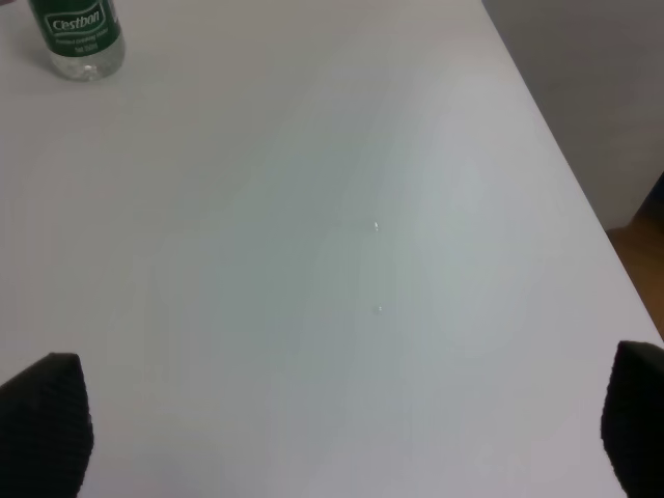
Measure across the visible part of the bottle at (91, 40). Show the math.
Real size ~ 6.0 cm
Endpoints: (44, 40), (123, 40)
Size in pixels = 123 - 44 = 79 px
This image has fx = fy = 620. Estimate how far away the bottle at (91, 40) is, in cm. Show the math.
Distance from the camera = focal length * real size / size in pixels = 620 * 6.0 / 79 = 47.1 cm
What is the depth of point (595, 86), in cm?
90.9
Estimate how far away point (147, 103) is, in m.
0.495
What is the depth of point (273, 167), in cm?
46.1
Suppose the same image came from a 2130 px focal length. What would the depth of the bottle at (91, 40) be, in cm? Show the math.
Distance from the camera = focal length * real size / size in pixels = 2130 * 6.0 / 79 = 161.8 cm
